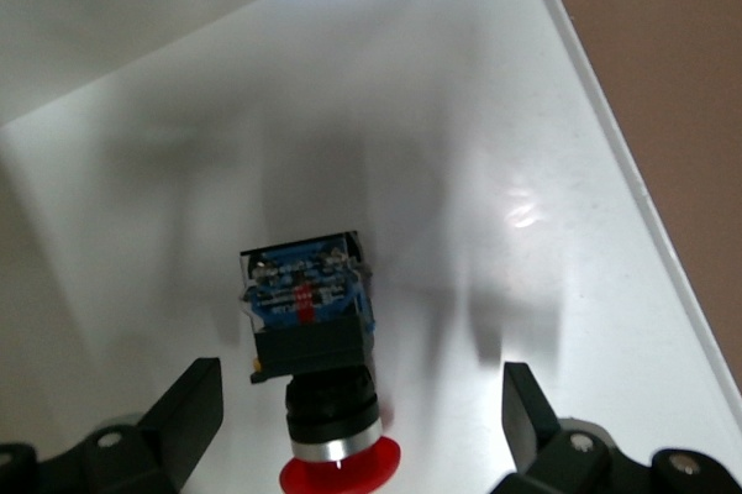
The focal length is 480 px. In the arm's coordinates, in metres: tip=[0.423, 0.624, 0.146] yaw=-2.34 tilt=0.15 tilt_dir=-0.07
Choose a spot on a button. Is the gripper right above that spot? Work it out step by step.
Button: pixel (311, 366)
Where the gripper would land: (366, 373)
Gap right in the picture ≈ -0.013 m
Gap up in the picture ≈ 0.010 m
Picture right, in the arm's axes = (cos(yaw), sin(yaw)) = (cos(-2.34), sin(-2.34)) = (-0.696, -0.718)
Picture up, in the arm's axes = (-sin(yaw), cos(yaw)) = (0.718, -0.696)
Move = gap right × picture right + gap up × picture up = -0.013 × (-0.696, -0.718) + 0.010 × (0.718, -0.696) = (0.016, 0.002) m
New position = tip + move = (0.423, 0.624) + (0.016, 0.002) = (0.439, 0.626) m
Length of the move = √(0.016² + 0.002²) = 0.016 m
Lined up (within 0.02 m)? 0.016 < 0.02, so yes
